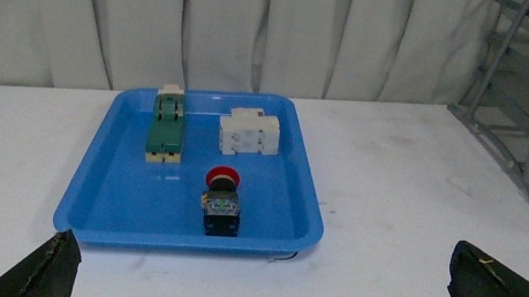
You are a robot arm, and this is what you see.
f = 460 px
At which pixel can you see a button, and how far away, in cm?
Answer: (x=221, y=199), 46.5 centimetres
